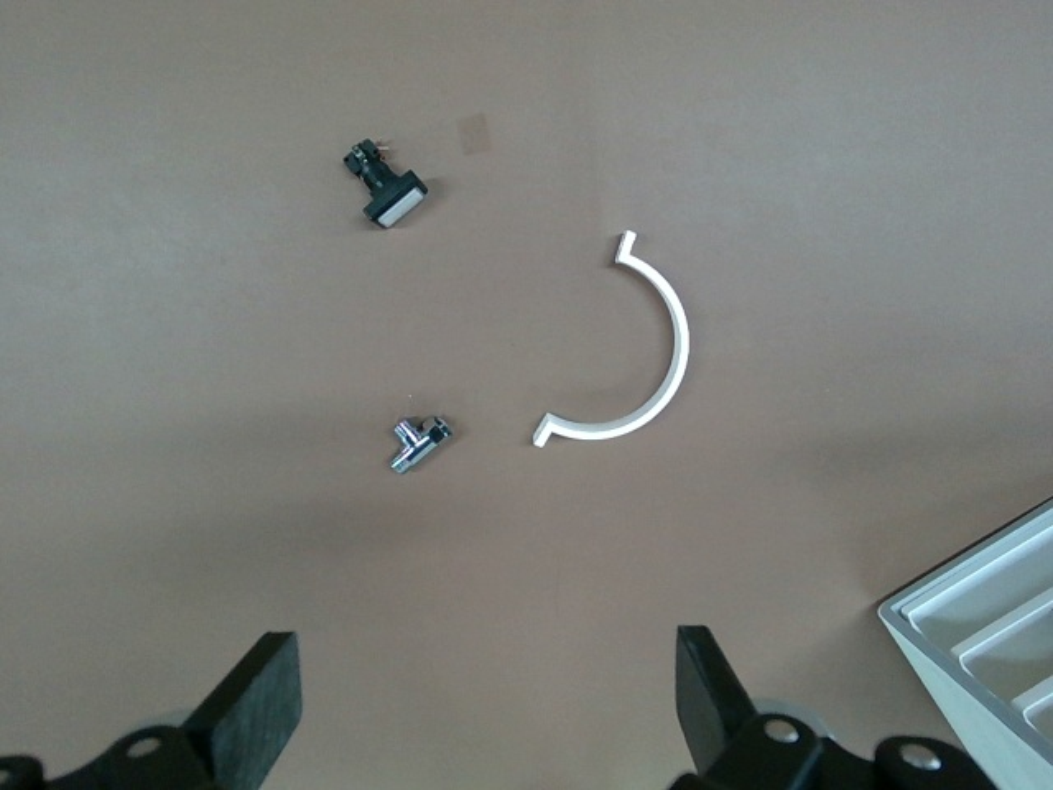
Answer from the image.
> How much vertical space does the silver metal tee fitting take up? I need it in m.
0.018 meters
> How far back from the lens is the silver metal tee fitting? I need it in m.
0.547 meters
